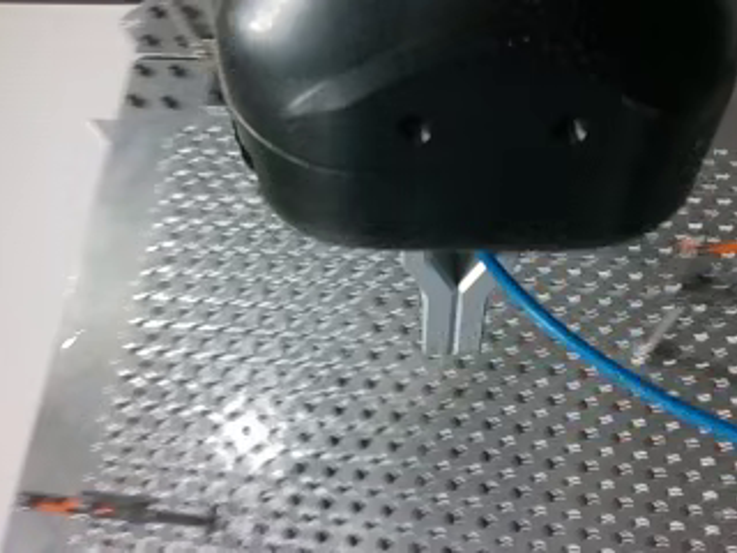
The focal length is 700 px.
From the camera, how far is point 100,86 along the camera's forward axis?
622mm

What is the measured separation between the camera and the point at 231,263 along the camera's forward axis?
1.703 ft

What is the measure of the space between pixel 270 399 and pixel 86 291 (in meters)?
0.168

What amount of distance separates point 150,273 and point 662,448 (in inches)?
14.65

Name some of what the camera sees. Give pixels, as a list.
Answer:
- blue cable [641,385]

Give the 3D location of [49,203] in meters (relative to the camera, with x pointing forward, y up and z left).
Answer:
(0.581, 0.058, 0.257)

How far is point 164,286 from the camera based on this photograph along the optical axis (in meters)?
0.516

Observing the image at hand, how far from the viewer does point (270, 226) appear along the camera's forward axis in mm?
527

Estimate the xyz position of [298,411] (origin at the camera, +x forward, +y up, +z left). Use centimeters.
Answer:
(46.9, -9.1, 4.7)

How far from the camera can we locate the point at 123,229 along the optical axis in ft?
1.785

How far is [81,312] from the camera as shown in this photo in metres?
0.523

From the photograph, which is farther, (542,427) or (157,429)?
(157,429)

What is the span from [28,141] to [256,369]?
0.303 meters

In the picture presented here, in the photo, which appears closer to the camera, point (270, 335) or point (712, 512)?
point (712, 512)

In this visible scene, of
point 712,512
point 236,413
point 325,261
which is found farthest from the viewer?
point 325,261

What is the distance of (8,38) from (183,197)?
0.269 meters

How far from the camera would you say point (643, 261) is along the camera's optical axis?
474 mm

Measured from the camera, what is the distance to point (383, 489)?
44.2 cm
